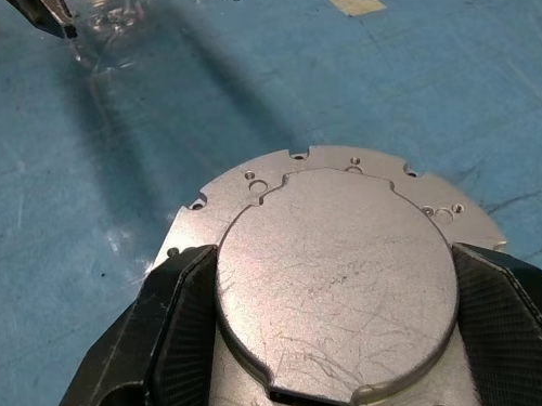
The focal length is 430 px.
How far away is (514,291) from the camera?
74 millimetres

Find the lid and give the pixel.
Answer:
(335,283)

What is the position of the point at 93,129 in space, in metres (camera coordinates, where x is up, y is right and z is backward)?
(0.032, -0.078, -0.191)

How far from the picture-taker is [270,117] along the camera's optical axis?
19.1cm

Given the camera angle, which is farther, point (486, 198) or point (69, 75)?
point (69, 75)

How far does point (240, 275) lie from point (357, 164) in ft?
0.168

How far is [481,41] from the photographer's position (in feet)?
0.722

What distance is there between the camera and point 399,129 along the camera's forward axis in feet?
0.604

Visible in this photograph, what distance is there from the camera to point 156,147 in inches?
7.22

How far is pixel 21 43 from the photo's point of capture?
0.233 metres

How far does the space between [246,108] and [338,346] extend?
5.34 inches

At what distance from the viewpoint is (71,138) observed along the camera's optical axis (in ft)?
0.620

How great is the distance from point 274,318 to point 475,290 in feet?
0.138

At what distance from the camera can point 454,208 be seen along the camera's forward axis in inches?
4.42

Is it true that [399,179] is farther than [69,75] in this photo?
No

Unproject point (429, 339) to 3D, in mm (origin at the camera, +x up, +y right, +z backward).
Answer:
(-27, 32, -83)

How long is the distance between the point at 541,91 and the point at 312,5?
0.417 feet

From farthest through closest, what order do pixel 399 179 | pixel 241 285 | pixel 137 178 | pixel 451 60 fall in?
pixel 451 60
pixel 137 178
pixel 399 179
pixel 241 285
